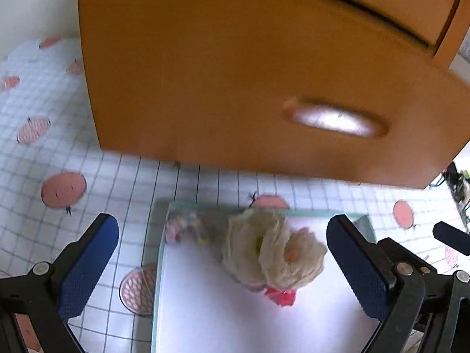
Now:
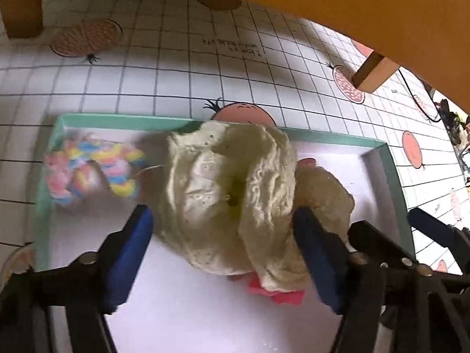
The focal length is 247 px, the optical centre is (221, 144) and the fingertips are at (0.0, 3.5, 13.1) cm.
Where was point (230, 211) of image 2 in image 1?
[256, 252]
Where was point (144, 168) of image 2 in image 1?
[213, 231]
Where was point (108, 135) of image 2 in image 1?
[197, 213]
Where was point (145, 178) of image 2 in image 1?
[214, 236]
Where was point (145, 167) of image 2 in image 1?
[214, 230]
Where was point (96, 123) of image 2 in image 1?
[188, 206]
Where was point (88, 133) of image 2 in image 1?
[187, 212]
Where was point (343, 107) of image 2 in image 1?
[342, 191]
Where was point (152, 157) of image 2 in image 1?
[217, 225]
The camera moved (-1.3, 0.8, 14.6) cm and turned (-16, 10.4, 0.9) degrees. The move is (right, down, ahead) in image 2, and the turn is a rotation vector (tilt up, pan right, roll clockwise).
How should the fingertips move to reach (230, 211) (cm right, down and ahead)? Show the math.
In image 1: (256, 252)
Lens distortion: too large to triangulate
Depth ≈ 12.2 cm
Right of the camera = (x − centre x) × depth / focal length = (230 − 221) × 12.2 / 247 = 0.4 cm
Down from the camera = (y − centre y) × depth / focal length = (211 − 144) × 12.2 / 247 = 3.3 cm
Offset = (right, down, depth) − fingertips = (0.4, 3.3, 12.2) − (0.0, 3.5, 13.1) = (0.4, -0.2, -0.9) cm
Between the fingers? yes
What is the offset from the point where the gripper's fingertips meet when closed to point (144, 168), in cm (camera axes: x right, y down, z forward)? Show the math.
In image 1: (213, 231)
Lens distortion: too large to triangulate
Depth ≈ 14.7 cm
Right of the camera ≈ -4.8 cm
Down from the camera ≈ 1.5 cm
Offset = (right, down, depth) − fingertips = (-4.8, 1.5, 14.7) − (0.0, 3.5, 13.1) = (-4.8, -2.0, 1.6) cm
Between the fingers? no
